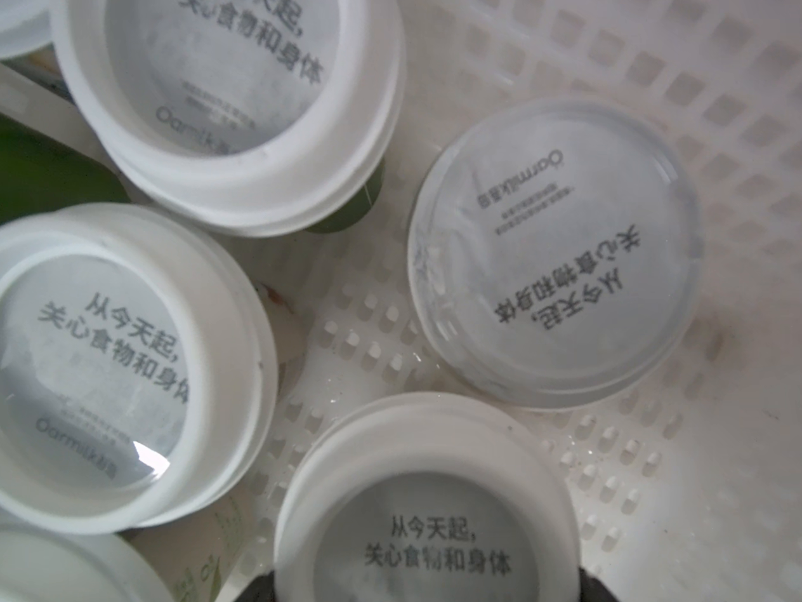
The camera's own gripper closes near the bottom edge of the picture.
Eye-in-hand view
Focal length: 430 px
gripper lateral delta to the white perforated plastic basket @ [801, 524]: 4.3 inches right
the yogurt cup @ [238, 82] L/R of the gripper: left
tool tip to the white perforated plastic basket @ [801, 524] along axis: 1.1 inches
